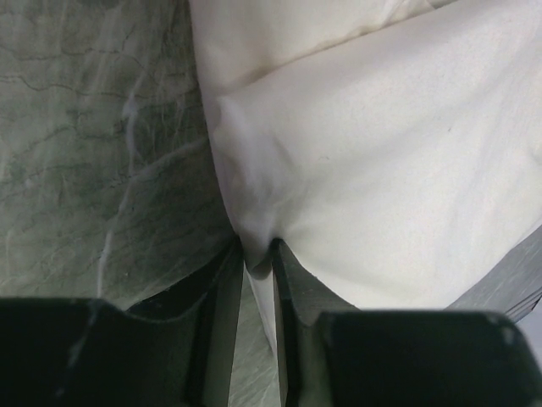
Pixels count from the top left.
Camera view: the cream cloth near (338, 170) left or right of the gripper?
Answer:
right
